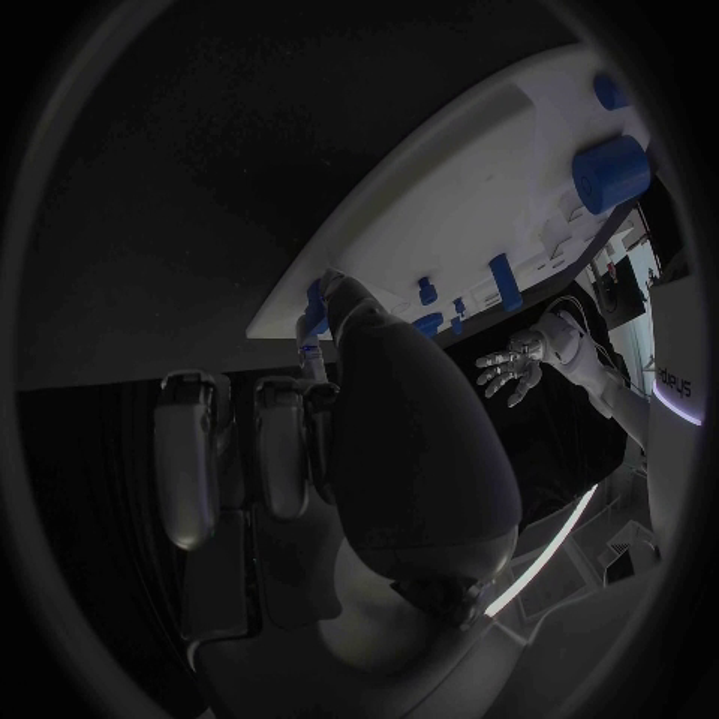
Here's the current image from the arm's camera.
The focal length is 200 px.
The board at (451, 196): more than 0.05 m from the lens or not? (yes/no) yes
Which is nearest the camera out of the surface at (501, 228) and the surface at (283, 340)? the surface at (501, 228)
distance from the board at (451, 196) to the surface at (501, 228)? 0.062 m
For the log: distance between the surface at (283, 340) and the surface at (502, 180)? 0.222 m
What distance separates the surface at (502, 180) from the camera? 0.068 m
